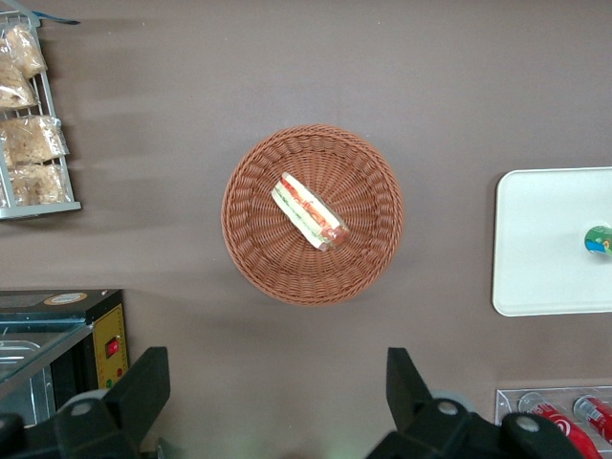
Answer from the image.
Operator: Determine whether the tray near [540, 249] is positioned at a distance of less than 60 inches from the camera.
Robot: yep
